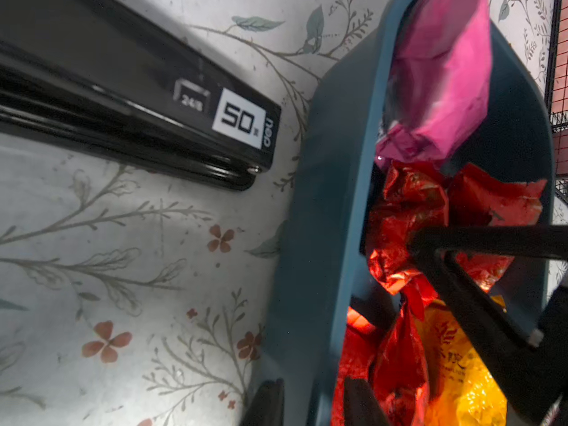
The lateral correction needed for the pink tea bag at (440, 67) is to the right.
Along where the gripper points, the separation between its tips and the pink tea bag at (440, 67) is 0.052 m.
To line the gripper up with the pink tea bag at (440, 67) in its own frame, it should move 0.045 m to the right and 0.086 m up.
